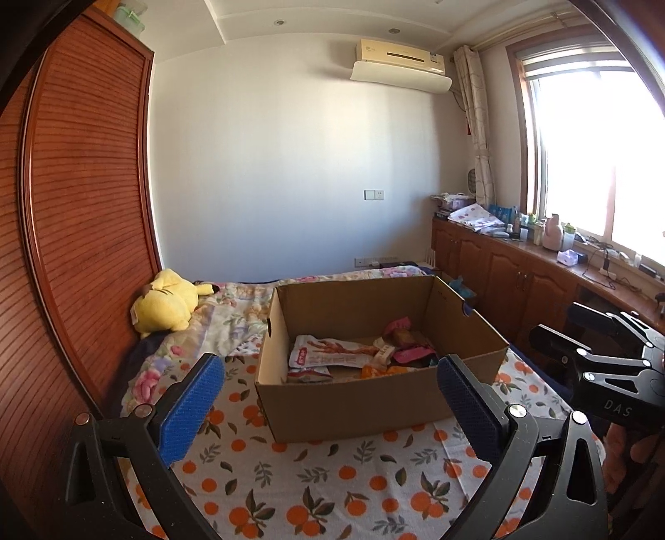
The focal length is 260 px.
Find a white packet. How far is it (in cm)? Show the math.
Position in the image: (310, 351)
Endpoints: (291, 352), (377, 352)
Span in the image = 377 − 291 = 86 px
Physical span ≈ 14.6 cm
Depth = focal length × physical span / span in the image = 260 × 14.6 / 86 = 44.1 cm
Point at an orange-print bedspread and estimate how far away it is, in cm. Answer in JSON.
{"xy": [402, 484], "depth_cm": 21.5}
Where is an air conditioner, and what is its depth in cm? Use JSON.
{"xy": [398, 68], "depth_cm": 135.3}
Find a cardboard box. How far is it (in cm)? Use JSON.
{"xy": [340, 310], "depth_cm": 45.8}
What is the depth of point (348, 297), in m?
0.451
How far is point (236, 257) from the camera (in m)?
1.996
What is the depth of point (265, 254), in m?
2.029
